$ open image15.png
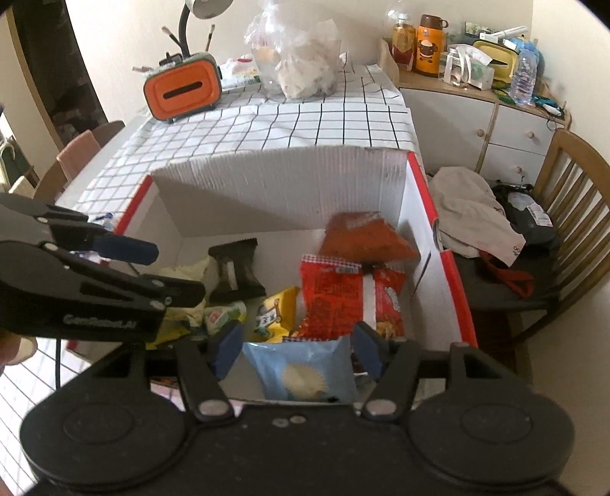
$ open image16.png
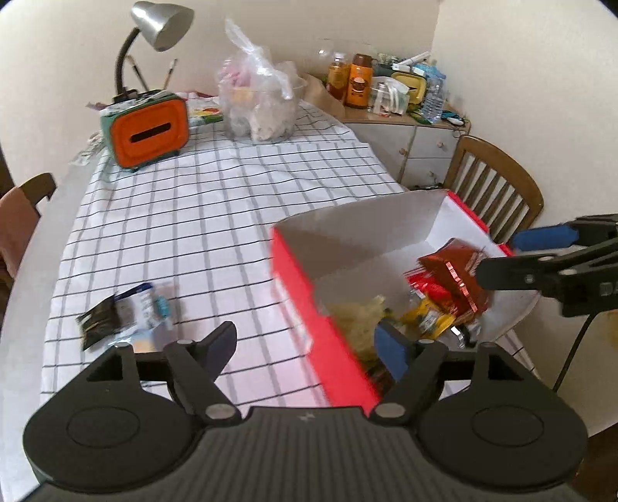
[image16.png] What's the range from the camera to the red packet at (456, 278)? 0.310m, roughly.
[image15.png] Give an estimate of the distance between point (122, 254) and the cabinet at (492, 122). The distance is about 0.877m.
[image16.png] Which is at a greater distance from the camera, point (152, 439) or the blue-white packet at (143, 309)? Farther: the blue-white packet at (143, 309)
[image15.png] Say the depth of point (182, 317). Estimated at 0.241m.
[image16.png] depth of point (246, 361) About 0.306m.
